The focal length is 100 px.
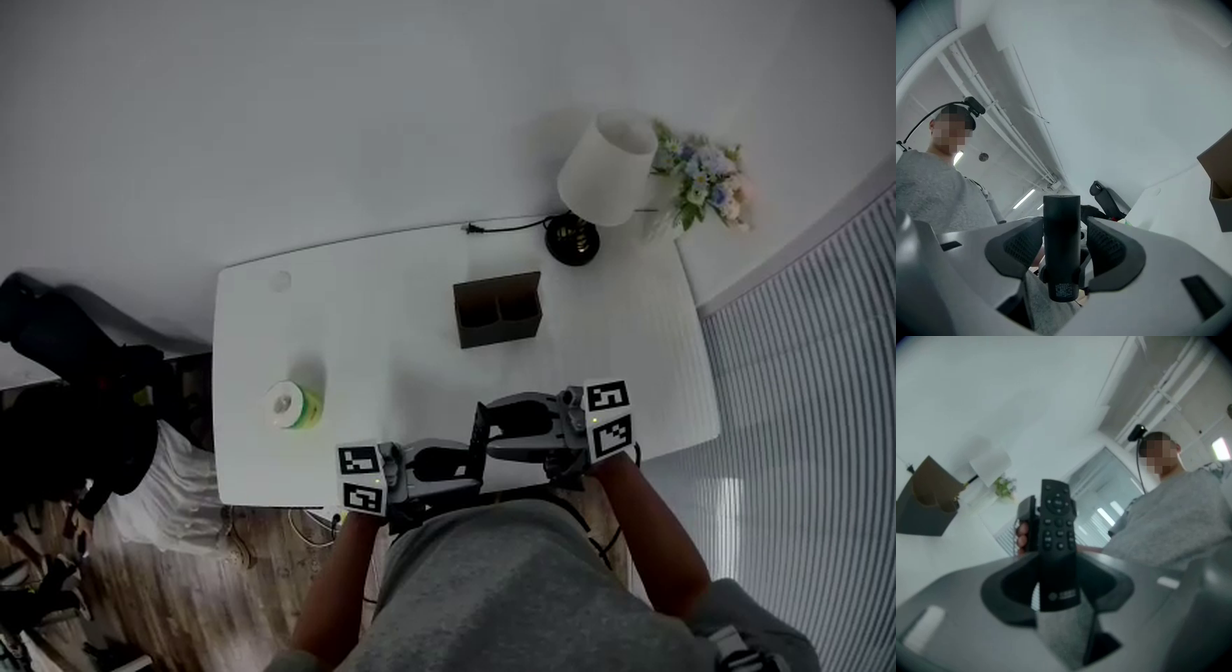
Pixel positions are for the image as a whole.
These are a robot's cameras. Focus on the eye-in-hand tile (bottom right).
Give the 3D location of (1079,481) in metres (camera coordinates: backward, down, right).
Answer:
(-2.378, -0.554, 0.380)

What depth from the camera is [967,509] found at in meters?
0.47

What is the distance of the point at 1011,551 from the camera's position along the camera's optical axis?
2.073 feet

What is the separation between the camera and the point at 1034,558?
3.24 inches

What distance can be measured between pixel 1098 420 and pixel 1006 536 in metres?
1.73

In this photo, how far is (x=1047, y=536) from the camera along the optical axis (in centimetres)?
10.0

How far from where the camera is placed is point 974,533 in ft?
1.27

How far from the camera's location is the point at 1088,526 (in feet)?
8.53

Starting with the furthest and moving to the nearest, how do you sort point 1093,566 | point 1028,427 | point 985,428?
point 1028,427 > point 985,428 > point 1093,566

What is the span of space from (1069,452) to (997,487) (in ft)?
2.65

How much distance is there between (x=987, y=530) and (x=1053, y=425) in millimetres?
910

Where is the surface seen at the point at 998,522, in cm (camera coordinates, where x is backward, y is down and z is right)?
(-62.6, 13.7, -47.3)

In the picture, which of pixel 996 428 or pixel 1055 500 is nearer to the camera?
pixel 1055 500

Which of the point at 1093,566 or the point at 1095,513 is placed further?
the point at 1095,513

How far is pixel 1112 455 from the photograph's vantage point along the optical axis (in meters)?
1.26

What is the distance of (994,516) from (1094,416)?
1.48 m

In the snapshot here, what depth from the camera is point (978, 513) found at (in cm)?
53.1

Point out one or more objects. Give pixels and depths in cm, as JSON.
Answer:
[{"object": "remote control", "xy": [1057, 527], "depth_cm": 10.6}]
